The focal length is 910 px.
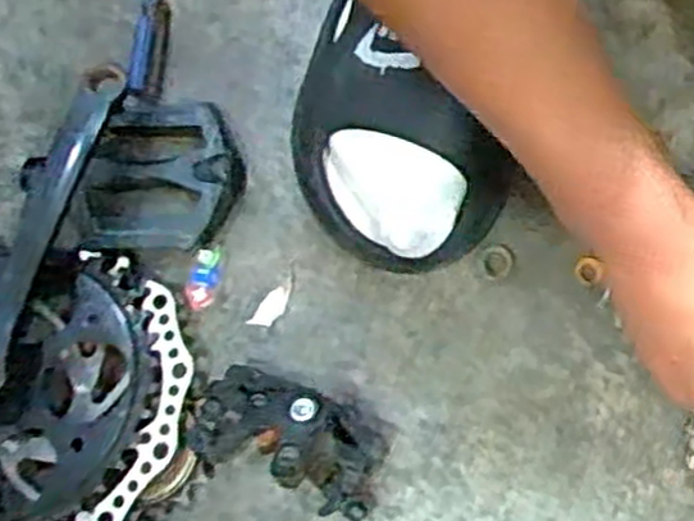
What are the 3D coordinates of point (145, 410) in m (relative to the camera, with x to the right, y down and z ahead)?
(-0.092, 0.070, 0.473)

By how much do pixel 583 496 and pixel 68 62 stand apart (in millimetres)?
369

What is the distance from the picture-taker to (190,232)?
0.49m

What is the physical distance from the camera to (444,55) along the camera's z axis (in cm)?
30.3

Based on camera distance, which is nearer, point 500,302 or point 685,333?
point 685,333

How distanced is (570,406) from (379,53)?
0.20 m

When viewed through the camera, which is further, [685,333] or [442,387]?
[442,387]

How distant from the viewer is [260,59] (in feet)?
1.74

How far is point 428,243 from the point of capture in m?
0.45

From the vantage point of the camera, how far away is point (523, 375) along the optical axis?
46.3 cm

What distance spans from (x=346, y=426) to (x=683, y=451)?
166 mm

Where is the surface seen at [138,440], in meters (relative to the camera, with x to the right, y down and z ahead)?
(-0.094, 0.084, 0.469)

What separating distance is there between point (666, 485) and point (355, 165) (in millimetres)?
221

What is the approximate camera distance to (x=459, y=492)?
45.7cm

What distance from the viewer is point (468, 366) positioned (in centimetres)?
47.0

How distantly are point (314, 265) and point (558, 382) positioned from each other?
141 millimetres

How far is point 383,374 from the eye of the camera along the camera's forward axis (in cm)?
47.6

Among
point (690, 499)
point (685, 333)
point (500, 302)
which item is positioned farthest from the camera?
point (500, 302)

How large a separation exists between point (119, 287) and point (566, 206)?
243mm

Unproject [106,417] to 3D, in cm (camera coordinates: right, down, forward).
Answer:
(-10.9, 7.3, 47.3)

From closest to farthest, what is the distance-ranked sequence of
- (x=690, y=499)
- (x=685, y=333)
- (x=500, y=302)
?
(x=685, y=333), (x=690, y=499), (x=500, y=302)

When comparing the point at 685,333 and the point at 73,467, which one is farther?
the point at 73,467

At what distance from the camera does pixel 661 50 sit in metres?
0.48
